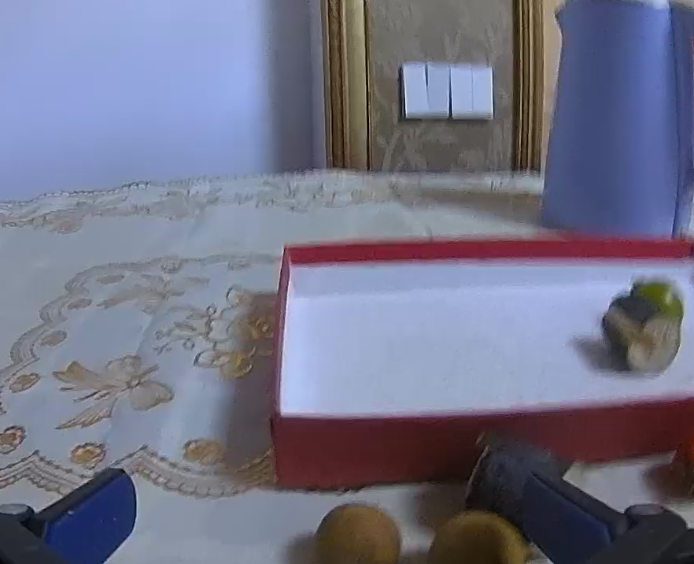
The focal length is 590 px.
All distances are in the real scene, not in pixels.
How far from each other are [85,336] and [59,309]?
58 millimetres

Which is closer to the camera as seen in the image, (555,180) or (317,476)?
(317,476)

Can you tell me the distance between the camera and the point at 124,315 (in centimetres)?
35.4

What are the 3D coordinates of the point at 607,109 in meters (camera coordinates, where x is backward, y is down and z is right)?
(-0.460, -0.153, 0.225)

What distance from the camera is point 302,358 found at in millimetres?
300

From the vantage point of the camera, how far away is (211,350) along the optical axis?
311 mm

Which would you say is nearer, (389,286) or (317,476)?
(317,476)

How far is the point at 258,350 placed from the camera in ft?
1.025

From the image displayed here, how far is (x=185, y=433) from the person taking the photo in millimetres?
241

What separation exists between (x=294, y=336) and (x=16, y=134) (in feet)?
2.752

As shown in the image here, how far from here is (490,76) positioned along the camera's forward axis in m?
0.991

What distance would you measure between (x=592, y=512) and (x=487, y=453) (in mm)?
82

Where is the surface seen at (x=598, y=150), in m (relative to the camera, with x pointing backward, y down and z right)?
(-0.475, -0.118, 0.220)

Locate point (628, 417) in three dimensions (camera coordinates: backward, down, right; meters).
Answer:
(-0.202, 0.050, 0.108)

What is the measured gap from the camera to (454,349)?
306 millimetres

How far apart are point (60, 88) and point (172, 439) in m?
0.872

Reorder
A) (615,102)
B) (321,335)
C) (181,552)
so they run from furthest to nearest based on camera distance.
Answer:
(615,102)
(321,335)
(181,552)

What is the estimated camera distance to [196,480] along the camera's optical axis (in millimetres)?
212

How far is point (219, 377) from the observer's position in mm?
285

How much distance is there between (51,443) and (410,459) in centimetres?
15.6

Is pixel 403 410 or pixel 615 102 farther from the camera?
pixel 615 102

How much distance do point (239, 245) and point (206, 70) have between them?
1.980ft

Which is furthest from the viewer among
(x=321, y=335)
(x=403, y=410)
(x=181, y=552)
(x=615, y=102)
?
(x=615, y=102)
